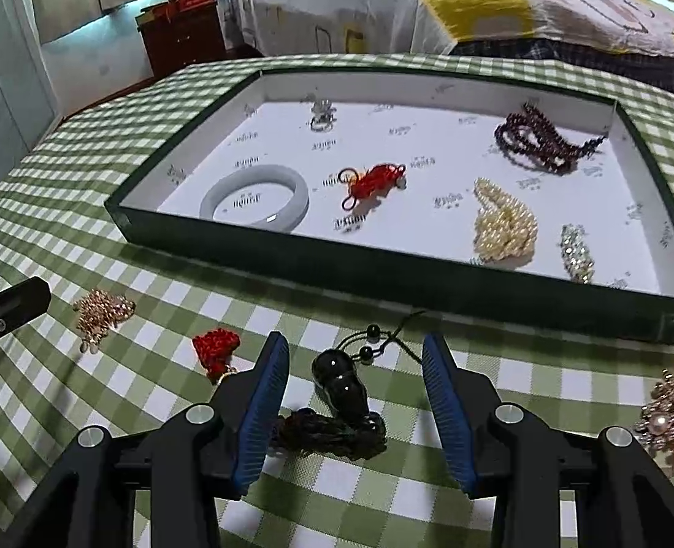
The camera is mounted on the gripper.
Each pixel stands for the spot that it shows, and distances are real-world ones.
pixel <360, 146> distance from pixel <166, 188>: 146 millimeters
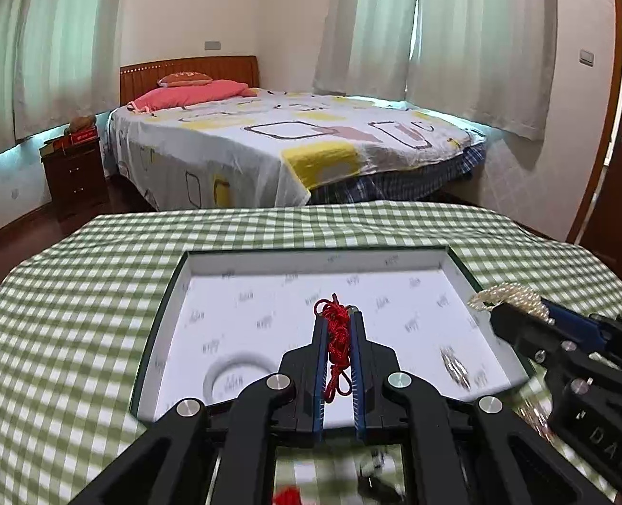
pixel <112, 93> distance from pixel <568, 124>: 2995 millimeters
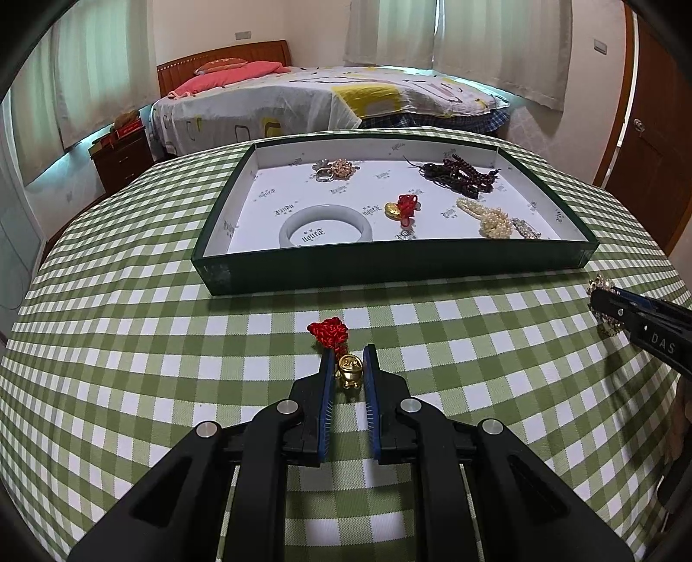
pixel <181, 360> distance from pixel <286, 384>: 69 millimeters
